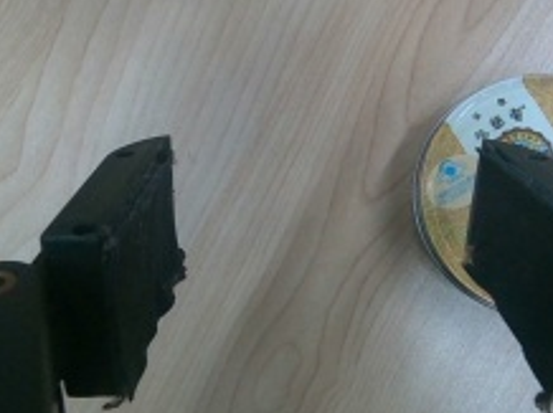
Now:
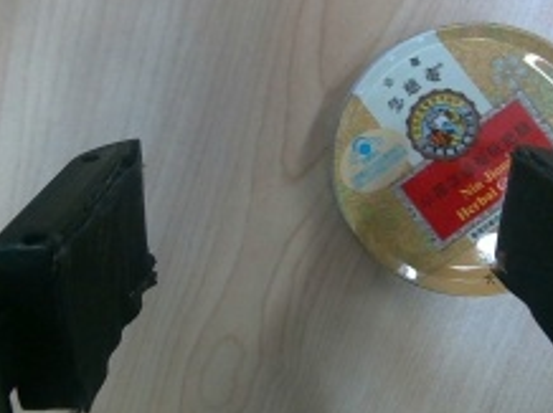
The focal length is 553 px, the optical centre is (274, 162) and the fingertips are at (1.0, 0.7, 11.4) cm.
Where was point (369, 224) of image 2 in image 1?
[447, 238]
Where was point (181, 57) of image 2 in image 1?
[283, 80]
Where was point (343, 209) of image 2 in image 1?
[426, 222]
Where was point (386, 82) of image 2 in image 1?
[475, 116]
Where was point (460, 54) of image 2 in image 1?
[541, 100]
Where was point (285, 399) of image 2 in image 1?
[335, 412]
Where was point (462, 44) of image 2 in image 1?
[544, 92]
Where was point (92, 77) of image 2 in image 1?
[200, 87]
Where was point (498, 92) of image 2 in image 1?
out of view
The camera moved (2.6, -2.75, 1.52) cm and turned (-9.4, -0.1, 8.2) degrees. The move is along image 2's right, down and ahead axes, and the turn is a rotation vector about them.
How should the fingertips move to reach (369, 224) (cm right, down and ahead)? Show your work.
In image 1: (447, 238)
Lens distortion: small
Without the rotation = (447, 238) rotated by (9.4, 0.1, -8.2) degrees = (450, 122)
Shift in y = 122 − 224 = -102 px
Pixels from centre = 122 − 162 = -40 px
Depth = (focal length × move down − pixels from centre × move ahead) / shift = (553 × (-2.75) − (-40) × 1.52) / (-102) = (-1520.75 − (-60.8)) / (-102) = -1459.95 / (-102) = 14.3 cm
Right of the camera = (x − centre x) × depth / focal length = (369 − 274) × 14.3 / 553 = 2.5 cm
Down from the camera = (y − centre y) × depth / focal length = (224 − 162) × 14.3 / 553 = 1.6 cm
From the fingertips = (right, down, depth) − fingertips = (2.5, 1.6, 14.3) − (1.0, 0.7, 11.4) = (1.5, 0.9, 2.9) cm
Would the fingertips close on that exact spot? no
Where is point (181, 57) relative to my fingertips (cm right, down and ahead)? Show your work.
In image 1: (283, 80)
Lens distortion: small
Without the rotation = (283, 80) rotated by (9.4, 0.1, -8.2) degrees = (265, -16)
Shift in x = 265 − 181 = 84 px
Pixels from centre = 265 − 274 = -9 px
Depth = (focal length × move right − pixels from centre × move ahead) / shift = (553 × 2.6 − (-9) × 1.52) / 84 = (1437.8 − (-13.68)) / 84 = 1451.48 / 84 = 17.3 cm
Right of the camera = (x − centre x) × depth / focal length = (181 − 274) × 17.3 / 553 = -2.9 cm
Down from the camera = (y − centre y) × depth / focal length = (57 − 162) × 17.3 / 553 = -3.3 cm
From the fingertips = (right, down, depth) − fingertips = (-2.9, -3.3, 17.3) − (1.0, 0.7, 11.4) = (-3.9, -4.0, 5.9) cm
Would the fingertips close on that exact spot? no
